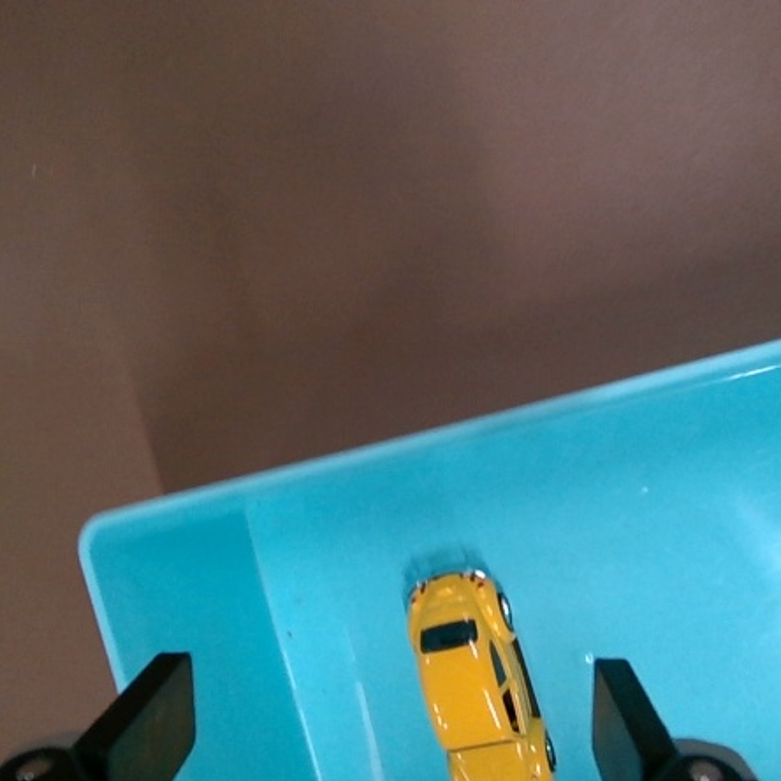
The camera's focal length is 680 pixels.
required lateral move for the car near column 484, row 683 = Right
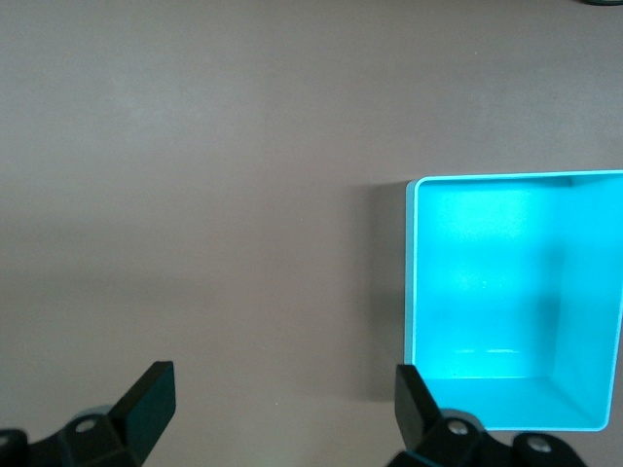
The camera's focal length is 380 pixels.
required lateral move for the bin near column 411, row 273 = Right
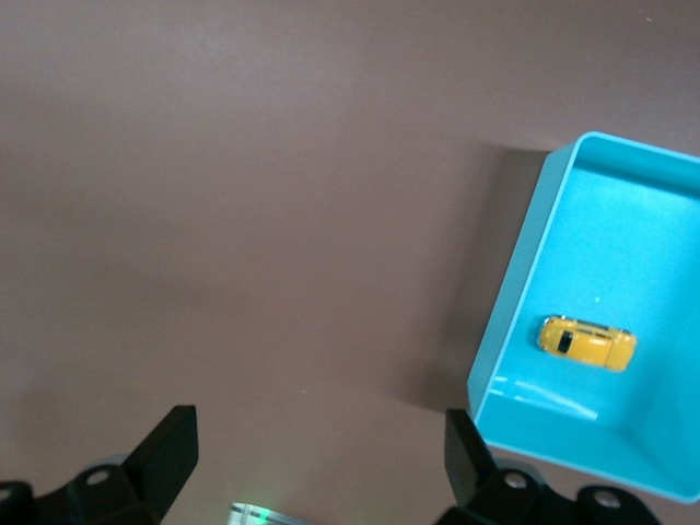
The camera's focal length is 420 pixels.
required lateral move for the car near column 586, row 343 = Right
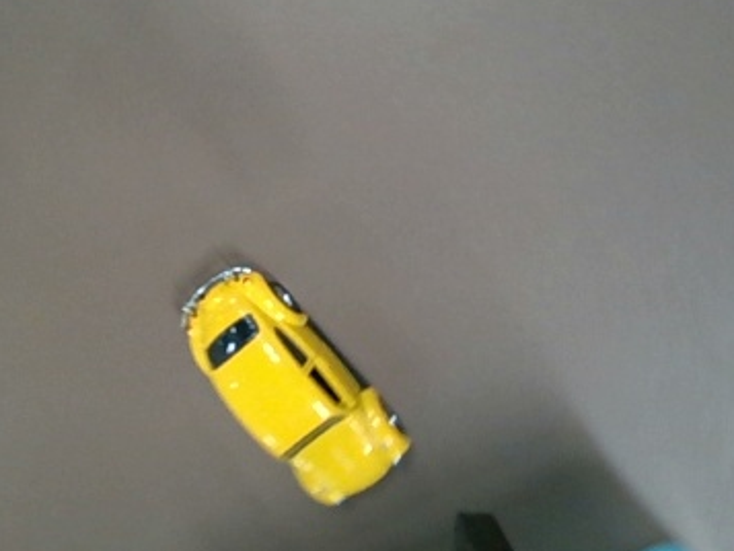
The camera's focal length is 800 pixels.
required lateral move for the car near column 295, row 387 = Right
